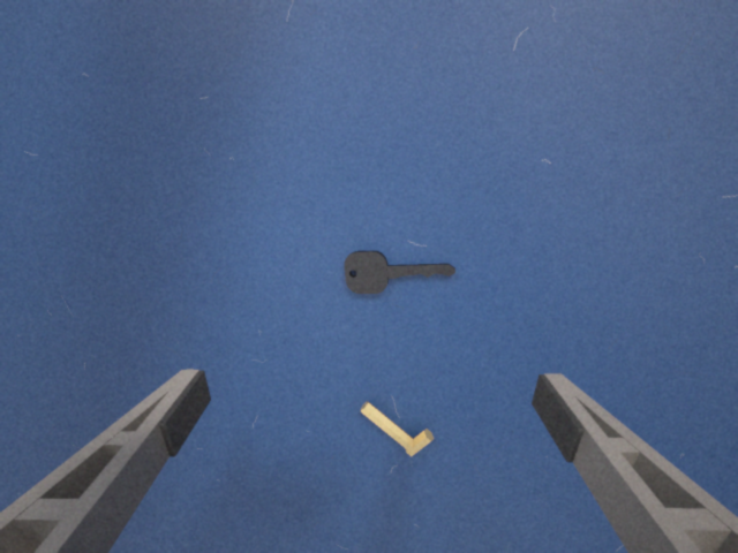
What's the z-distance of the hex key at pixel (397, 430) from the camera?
Close to 18.2 cm.
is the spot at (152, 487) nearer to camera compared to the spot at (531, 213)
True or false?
False
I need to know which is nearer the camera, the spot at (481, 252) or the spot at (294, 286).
Looks like the spot at (481, 252).
